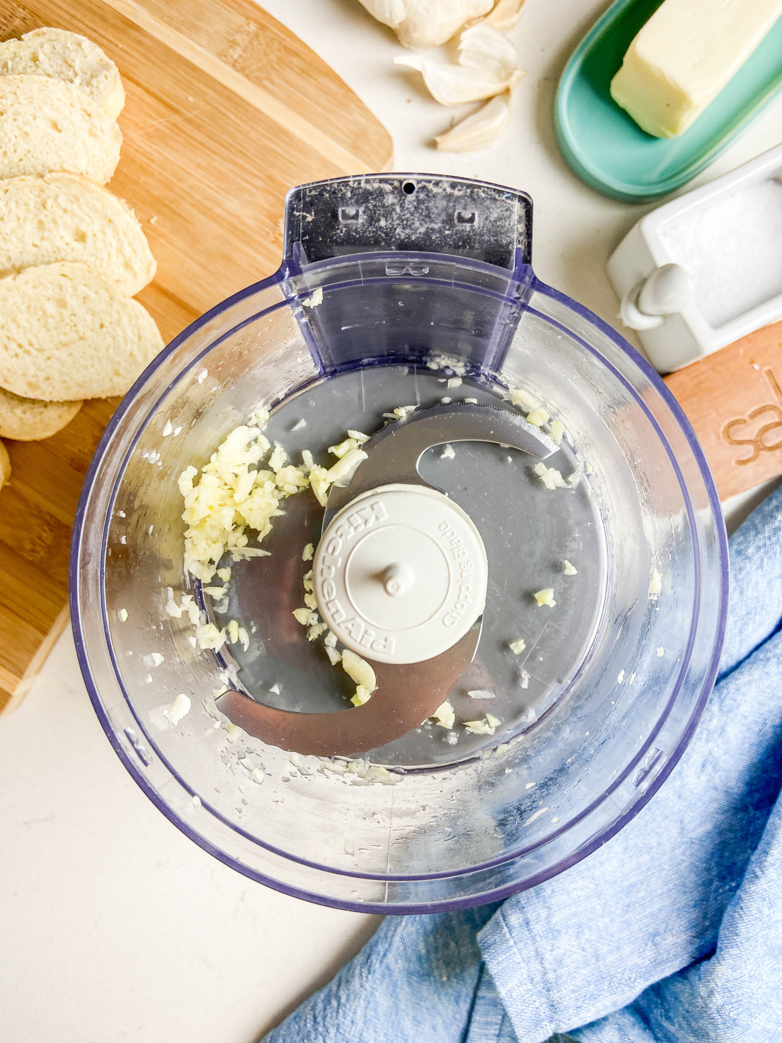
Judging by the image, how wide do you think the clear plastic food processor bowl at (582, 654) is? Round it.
~0.19 m
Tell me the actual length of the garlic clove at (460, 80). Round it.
~0.04 m
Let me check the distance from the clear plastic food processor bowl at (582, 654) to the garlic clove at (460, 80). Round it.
~0.18 m
